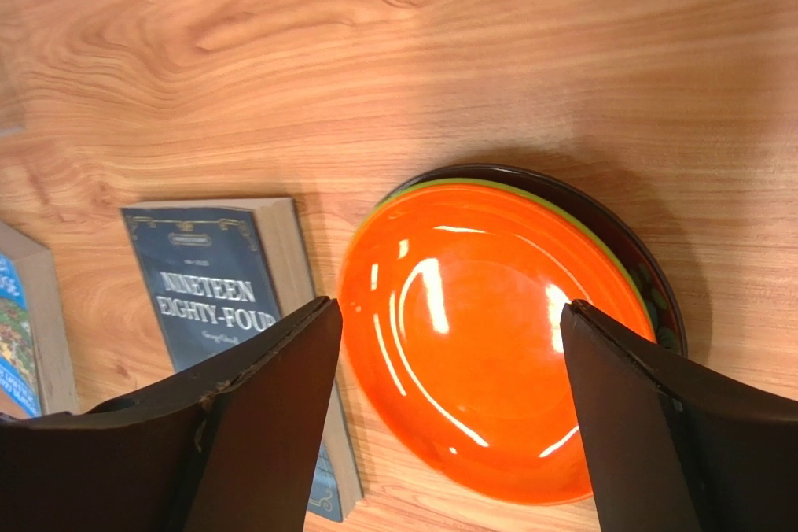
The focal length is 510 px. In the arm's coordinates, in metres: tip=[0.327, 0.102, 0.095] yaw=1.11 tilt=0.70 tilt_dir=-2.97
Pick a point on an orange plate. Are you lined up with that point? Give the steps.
Orange plate: pixel (467, 265)
Where the gripper would land if lowered straight down: (513, 251)
Error right in the image ≈ -0.021 m
Error up in the image ≈ -0.011 m
Image right, in the arm's axes = (cos(yaw), sin(yaw)) = (cos(1.11), sin(1.11)) = (0.445, 0.896)
Image up, in the arm's axes = (-sin(yaw), cos(yaw)) = (-0.896, 0.445)
Move = error right · image right + error up · image up = -0.021 · (0.445, 0.896) + (-0.011) · (-0.896, 0.445) = (0.001, -0.024) m
New position = tip + move = (0.327, 0.102) + (0.001, -0.024) = (0.328, 0.078) m
Length of the move = √(0.001² + (-0.024)²) = 0.024 m
Lined up (within 0.02 m)? 0.024 ≥ 0.02, so no
